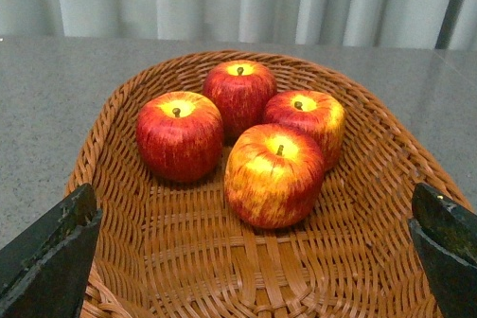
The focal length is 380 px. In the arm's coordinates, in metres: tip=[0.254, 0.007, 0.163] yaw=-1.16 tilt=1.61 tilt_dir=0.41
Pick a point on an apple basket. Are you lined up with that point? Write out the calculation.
Apple basket: at (179, 264)
Going straight down, the gripper lands: below the image
Error right in the image ≈ -0.028 m
Error up in the image ≈ 0.090 m
Image right, in the arm's axes = (cos(yaw), sin(yaw)) = (cos(-1.16), sin(-1.16)) = (0.399, -0.917)
Image up, in the arm's axes = (-sin(yaw), cos(yaw)) = (0.917, 0.399)
Move = error right × image right + error up × image up = -0.028 × (0.399, -0.917) + 0.090 × (0.917, 0.399) = (0.071, 0.062) m
Target = tip + move = (0.254, 0.007) + (0.071, 0.062) = (0.325, 0.069) m
Distance to move = √(0.071² + 0.062²) = 0.094 m
Lined up (within 0.02 m)? 0.094 ≥ 0.02, so no
